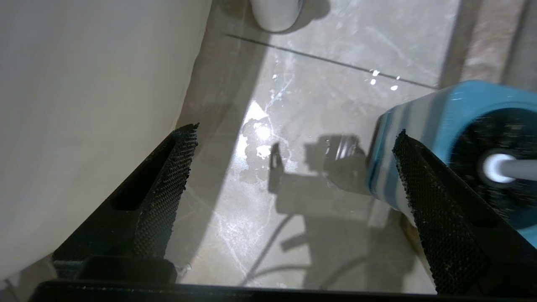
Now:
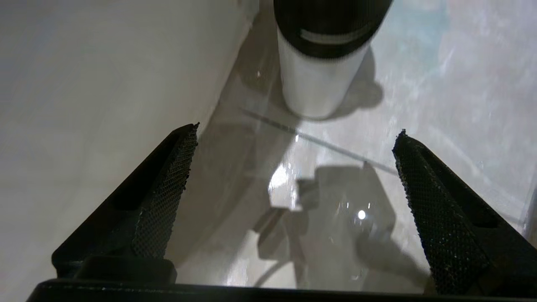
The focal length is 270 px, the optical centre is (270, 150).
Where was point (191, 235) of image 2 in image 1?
[201, 132]
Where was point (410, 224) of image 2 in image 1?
[357, 100]
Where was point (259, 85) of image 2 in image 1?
[235, 11]
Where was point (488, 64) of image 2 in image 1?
out of view
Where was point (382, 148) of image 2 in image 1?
[333, 47]
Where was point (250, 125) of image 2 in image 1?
[233, 44]
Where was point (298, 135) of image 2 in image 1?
[270, 46]
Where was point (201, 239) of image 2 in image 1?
[209, 133]
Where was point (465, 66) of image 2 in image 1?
out of view
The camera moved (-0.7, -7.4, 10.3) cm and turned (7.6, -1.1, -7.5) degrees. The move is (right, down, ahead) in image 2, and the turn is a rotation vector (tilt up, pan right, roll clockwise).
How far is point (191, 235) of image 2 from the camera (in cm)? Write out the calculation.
In image 1: (201, 132)
Lens distortion: small
With the camera's turn undone = (201, 132) rotated by (-7.6, 1.1, 7.5) degrees = (207, 159)
Shift in y = 159 − 235 = -76 px
Pixels from centre = 159 − 150 = 9 px
Depth = (focal length × move down − pixels from centre × move ahead) ÷ shift = (270 × (-7.4) − 9 × 10.3) ÷ (-76) = (-1998 − 92.7) ÷ (-76) = -2090.7 ÷ (-76) = 27.5 cm
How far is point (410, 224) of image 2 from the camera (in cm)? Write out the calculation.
In image 1: (357, 100)
Lens distortion: small
With the camera's turn undone = (357, 100) rotated by (-7.6, 1.1, 7.5) degrees = (365, 148)
Shift in y = 148 − 224 = -76 px
Pixels from centre = 148 − 150 = -2 px
Depth = (focal length × move down − pixels from centre × move ahead) ÷ shift = (270 × (-7.4) − (-2) × 10.3) ÷ (-76) = (-1998 − (-20.6)) ÷ (-76) = -1977.4 ÷ (-76) = 26.0 cm
